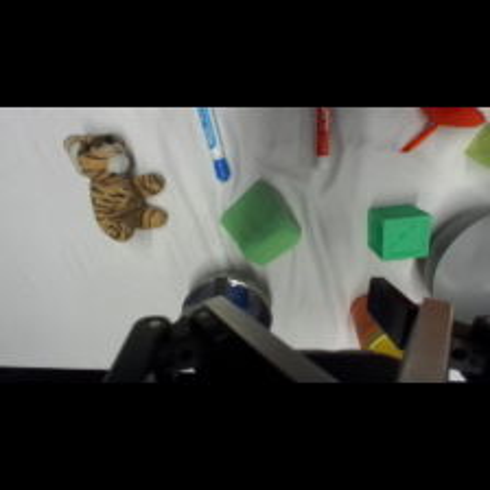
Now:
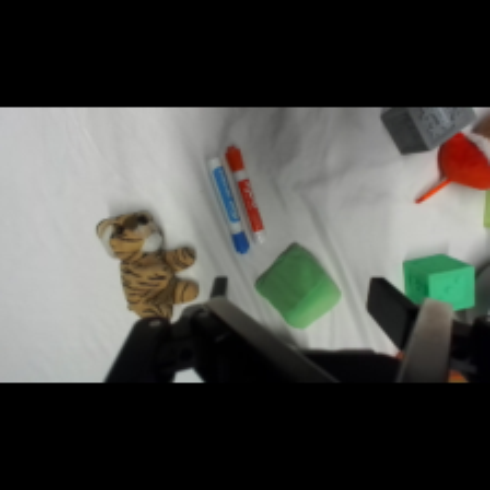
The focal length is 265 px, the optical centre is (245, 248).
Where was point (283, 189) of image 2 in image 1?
[252, 121]
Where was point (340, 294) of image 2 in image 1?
[300, 233]
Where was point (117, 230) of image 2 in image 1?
[84, 147]
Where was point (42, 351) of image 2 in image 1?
[29, 262]
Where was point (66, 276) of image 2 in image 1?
[46, 194]
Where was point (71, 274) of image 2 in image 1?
[50, 192]
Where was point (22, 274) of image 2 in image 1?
[7, 188]
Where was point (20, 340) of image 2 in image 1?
[10, 250]
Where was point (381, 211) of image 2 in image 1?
[351, 153]
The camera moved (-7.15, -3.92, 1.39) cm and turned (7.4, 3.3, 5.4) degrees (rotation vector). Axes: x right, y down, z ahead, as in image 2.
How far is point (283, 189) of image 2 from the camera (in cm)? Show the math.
Same point in image 1: (252, 121)
Lens distortion: small
Corrected for the turn = (252, 121) rotated by (-7.4, -3.3, -5.4) degrees = (227, 161)
Parallax in x = 227 − 283 = -56 px
Pixels from centre = 227 − 245 = -18 px
Depth = (focal length × move right − pixels from centre × move ahead) / parallax = (265 × (-7.15) − (-18) × 1.39) / (-56) = (-1894.75 − (-25.02)) / (-56) = -1869.73 / (-56) = 33.4 cm
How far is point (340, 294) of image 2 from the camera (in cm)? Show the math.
Same point in image 1: (300, 233)
Lens distortion: small
Corrected for the turn = (300, 233) rotated by (-7.4, -3.3, -5.4) degrees = (284, 263)
Parallax in x = 284 − 340 = -56 px
Pixels from centre = 284 − 245 = 39 px
Depth = (focal length × move right − pixels from centre × move ahead) / parallax = (265 × (-7.15) − 39 × 1.39) / (-56) = (-1894.75 − 54.21) / (-56) = -1948.96 / (-56) = 34.8 cm
